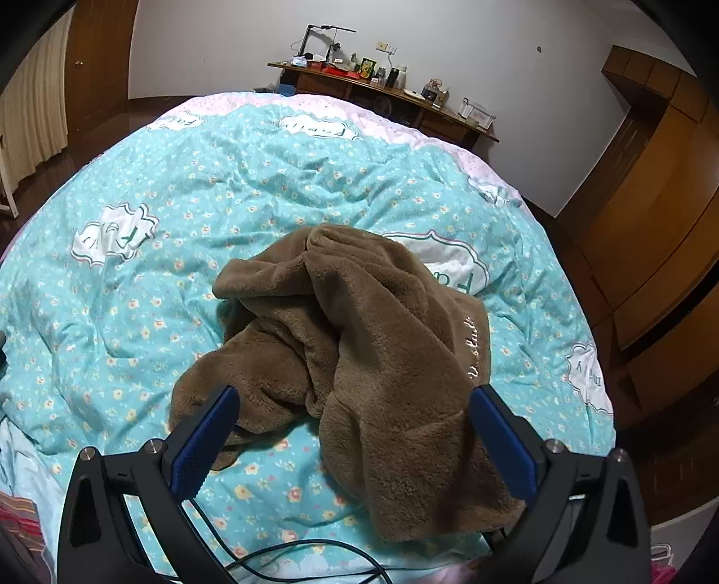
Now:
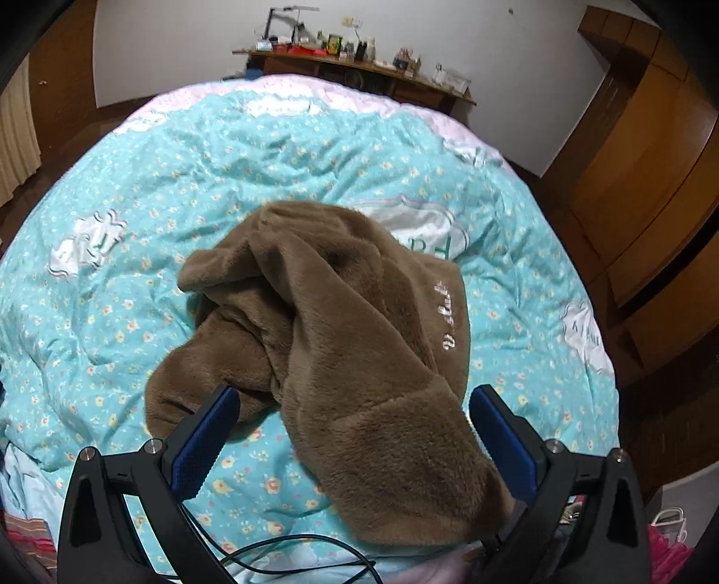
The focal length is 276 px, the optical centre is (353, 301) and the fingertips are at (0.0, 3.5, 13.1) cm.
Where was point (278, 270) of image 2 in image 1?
[334, 293]
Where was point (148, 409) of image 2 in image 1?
[173, 408]
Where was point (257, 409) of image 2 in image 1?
[287, 420]
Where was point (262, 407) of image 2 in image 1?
[291, 419]
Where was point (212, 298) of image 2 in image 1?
[251, 309]
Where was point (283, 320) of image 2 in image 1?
[328, 339]
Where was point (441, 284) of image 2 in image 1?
[469, 319]
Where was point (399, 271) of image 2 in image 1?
[438, 305]
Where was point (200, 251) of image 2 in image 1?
[237, 260]
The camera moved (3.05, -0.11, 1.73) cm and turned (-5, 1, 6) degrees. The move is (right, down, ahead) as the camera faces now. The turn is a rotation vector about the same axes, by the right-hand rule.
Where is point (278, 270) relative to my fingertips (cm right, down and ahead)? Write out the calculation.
In image 1: (334, 293)
Lens distortion: small
Corrected for the turn = (334, 293) rotated by (5, -1, -6) degrees = (327, 271)
Disparity in x = 327 − 278 = 49 px
Pixels from centre = 327 − 353 = -26 px
Depth = (focal length × move right − pixels from centre × move ahead) ÷ disparity = (276 × 3.05 − (-26) × 1.73) ÷ 49 = (841.8 − (-44.98)) ÷ 49 = 886.78 ÷ 49 = 18.1 cm
Right of the camera ≈ -5.1 cm
Down from the camera ≈ -2.1 cm
From the fingertips = (right, down, depth) − fingertips = (-5.1, -2.1, 18.1) − (0.0, 3.5, 13.1) = (-5.1, -5.6, 5.0) cm
Between the fingers? no
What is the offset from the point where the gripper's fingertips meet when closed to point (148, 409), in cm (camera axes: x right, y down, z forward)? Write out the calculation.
In image 1: (173, 408)
Lens distortion: too large to triangulate
Depth ≈ 16.3 cm
Right of the camera ≈ -16.6 cm
Down from the camera ≈ 8.6 cm
From the fingertips = (right, down, depth) − fingertips = (-16.6, 8.6, 16.3) − (0.0, 3.5, 13.1) = (-16.6, 5.1, 3.2) cm
Between the fingers? no
